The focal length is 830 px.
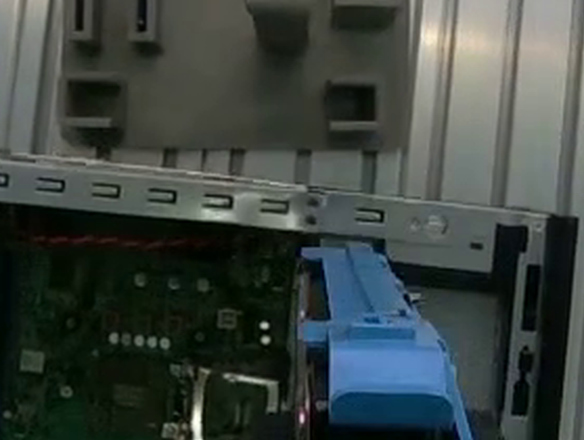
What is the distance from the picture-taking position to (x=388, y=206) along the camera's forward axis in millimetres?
329

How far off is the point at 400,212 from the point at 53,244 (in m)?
0.24

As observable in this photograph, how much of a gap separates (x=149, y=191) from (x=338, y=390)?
0.703 ft

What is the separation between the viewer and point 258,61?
490 mm

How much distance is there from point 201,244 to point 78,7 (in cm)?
15.3

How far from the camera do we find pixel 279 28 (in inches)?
17.25

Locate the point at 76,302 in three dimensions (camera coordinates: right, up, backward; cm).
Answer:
(-12.3, -4.6, -48.6)

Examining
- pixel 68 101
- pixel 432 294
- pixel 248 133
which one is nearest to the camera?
pixel 432 294

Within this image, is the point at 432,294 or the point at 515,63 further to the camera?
the point at 515,63

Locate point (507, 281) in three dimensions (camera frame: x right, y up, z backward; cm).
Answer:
(8.7, -2.5, -33.9)

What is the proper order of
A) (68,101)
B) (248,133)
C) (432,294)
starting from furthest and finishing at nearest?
(248,133)
(68,101)
(432,294)

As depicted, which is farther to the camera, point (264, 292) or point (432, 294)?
point (264, 292)

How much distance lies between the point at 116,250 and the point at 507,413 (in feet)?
0.81

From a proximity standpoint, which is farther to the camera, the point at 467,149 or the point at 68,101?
the point at 467,149

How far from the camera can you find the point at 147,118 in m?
0.49

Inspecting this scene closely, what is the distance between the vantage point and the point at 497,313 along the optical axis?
0.34 meters

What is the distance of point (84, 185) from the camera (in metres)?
0.33

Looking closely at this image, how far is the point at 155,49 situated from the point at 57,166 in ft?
0.58

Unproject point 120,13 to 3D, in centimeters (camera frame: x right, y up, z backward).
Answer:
(-10.2, 12.3, -48.6)

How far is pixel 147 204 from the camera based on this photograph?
328 millimetres

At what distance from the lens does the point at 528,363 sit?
33.4 centimetres

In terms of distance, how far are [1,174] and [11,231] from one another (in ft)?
0.52

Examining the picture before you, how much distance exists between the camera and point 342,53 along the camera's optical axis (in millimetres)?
490
